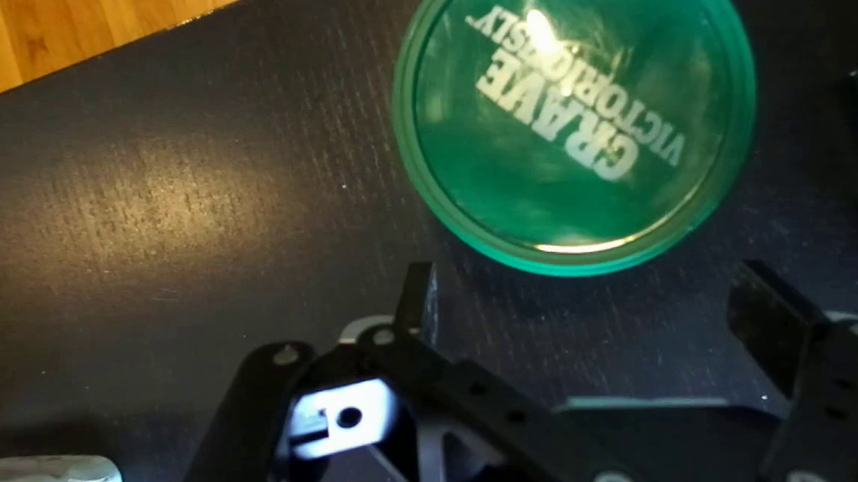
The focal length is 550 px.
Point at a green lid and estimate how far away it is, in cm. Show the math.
Location: (573, 102)
Opposite edges: (394, 109), (754, 109)
Apparent size = 754 - 394 = 360 px
Actual size: about 8.6 cm
Depth = focal length * actual size / apparent size = 550 * 8.6 / 360 = 13.1 cm
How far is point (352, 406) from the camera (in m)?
0.11
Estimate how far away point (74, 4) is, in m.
1.15
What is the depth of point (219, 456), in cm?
8.3
